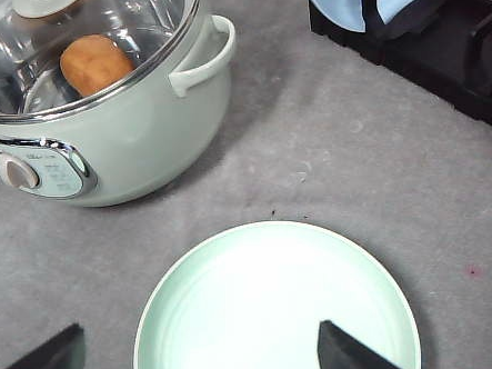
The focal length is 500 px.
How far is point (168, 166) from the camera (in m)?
0.444
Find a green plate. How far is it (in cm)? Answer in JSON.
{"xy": [279, 347], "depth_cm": 37.2}
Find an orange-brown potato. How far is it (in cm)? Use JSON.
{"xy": [96, 62], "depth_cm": 46.4}
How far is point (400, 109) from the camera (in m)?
0.469
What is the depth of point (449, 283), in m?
0.372
